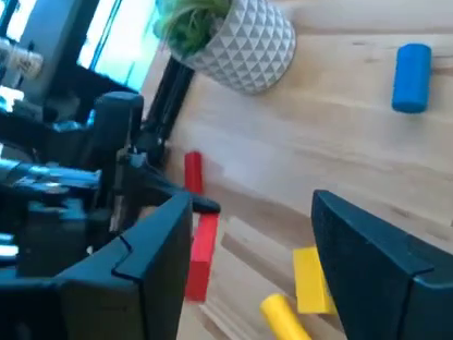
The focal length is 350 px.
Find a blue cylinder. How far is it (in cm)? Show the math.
Location: (413, 73)
Endpoints: (409, 113), (415, 43)
Apparent span = √((415 - 409)² + (113 - 43)²) = 70 px
Physical span ≈ 6.8 cm
Distance = focal length × physical span / apparent span = 350 × 6.8 / 70 = 34.0 cm
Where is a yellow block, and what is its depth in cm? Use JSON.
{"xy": [316, 303], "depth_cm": 34.1}
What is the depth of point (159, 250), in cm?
6.9
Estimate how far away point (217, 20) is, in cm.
42.7
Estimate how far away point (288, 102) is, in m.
0.479
